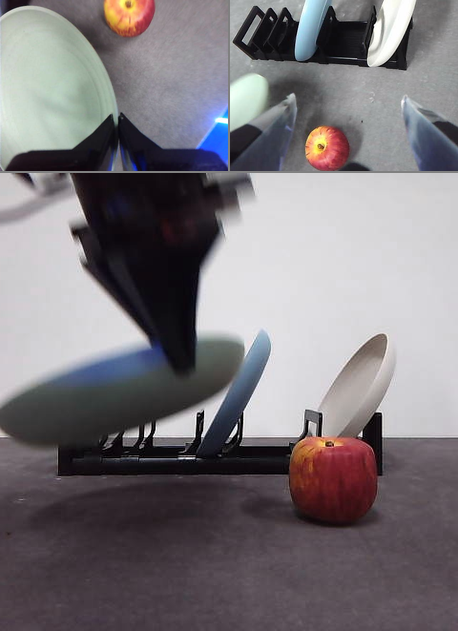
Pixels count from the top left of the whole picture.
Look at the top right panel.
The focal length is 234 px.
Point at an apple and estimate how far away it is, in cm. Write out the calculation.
Position in the image: (327, 147)
Endpoints: (305, 148), (349, 148)
Size in the image = 349 - 305 = 44 px
True size: about 7.3 cm
Distance from the camera = focal length * true size / size in the image = 234 * 7.3 / 44 = 38.8 cm
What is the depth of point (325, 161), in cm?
36.4
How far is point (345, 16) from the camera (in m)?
0.601
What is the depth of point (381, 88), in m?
0.465
